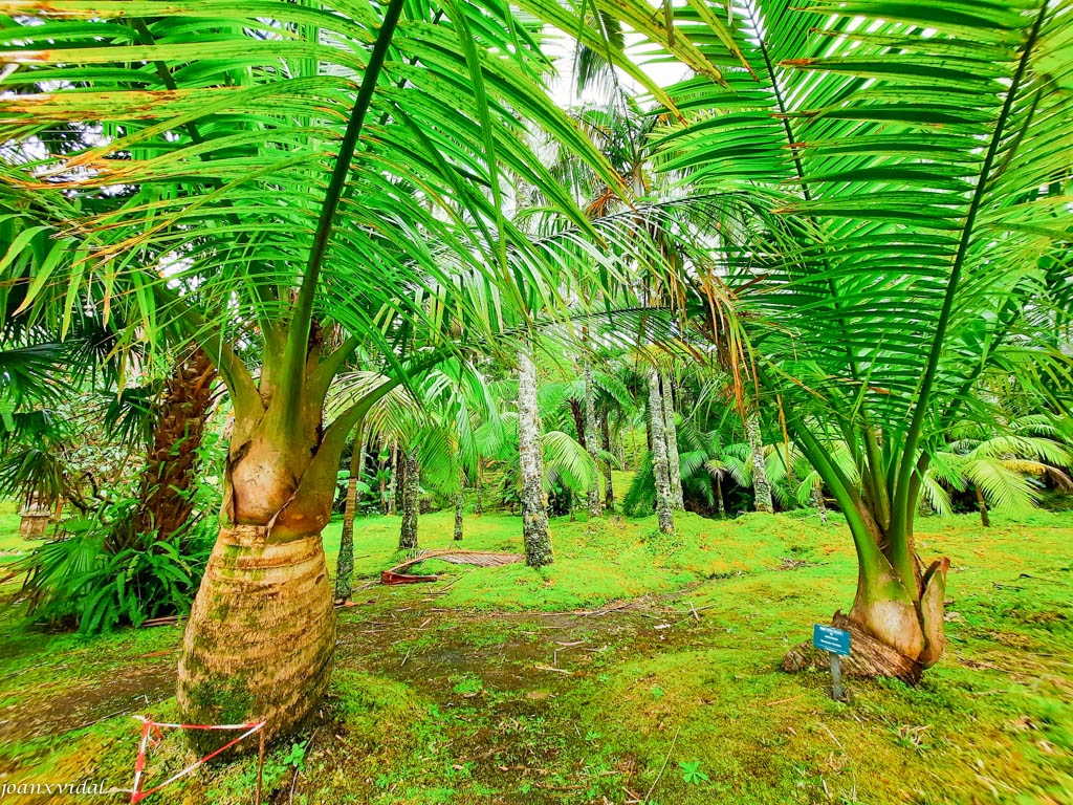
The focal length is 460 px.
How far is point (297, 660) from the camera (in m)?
1.52
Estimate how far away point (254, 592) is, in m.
1.47
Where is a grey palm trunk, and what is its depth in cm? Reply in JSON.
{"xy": [531, 468], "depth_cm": 484.4}
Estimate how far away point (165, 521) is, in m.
3.00
